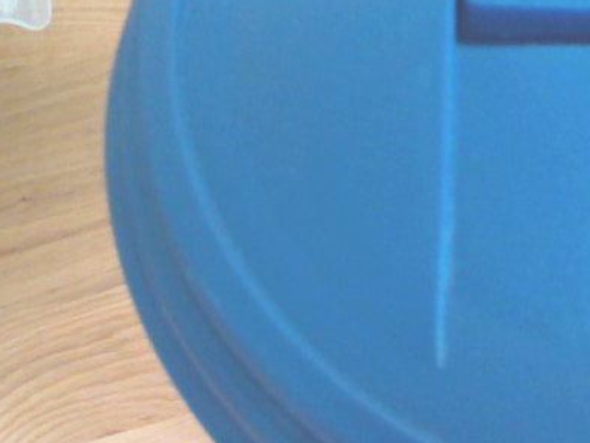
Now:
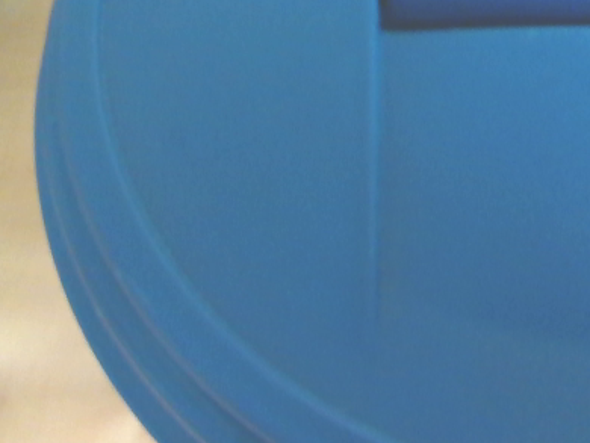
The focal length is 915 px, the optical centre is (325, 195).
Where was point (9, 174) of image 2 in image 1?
[6, 409]
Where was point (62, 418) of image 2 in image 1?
out of view
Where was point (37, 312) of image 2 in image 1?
out of view
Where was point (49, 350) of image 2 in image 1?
out of view
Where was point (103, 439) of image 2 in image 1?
out of view
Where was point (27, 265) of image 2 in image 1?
out of view
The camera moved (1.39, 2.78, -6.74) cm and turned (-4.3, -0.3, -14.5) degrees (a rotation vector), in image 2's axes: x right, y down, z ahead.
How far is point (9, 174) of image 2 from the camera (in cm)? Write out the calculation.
In image 1: (6, 409)
Lens distortion: small
Corrected for the turn = (6, 409) rotated by (4.3, 0.3, 14.5) degrees = (-19, 254)
Disparity in y = 254 - 174 = 80 px
Pixels from centre = 254 - 195 = 59 px
Depth = (focal length · move down - pixels from centre · move ahead) / disparity = (915 · 2.78 - 59 · (-6.74)) / 80 = (2543.7 - (-397.66)) / 80 = 2941.36 / 80 = 36.8 cm
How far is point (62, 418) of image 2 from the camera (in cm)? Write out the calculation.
In image 1: out of view, so can't triangulate
Depth ≈ 34.6 cm
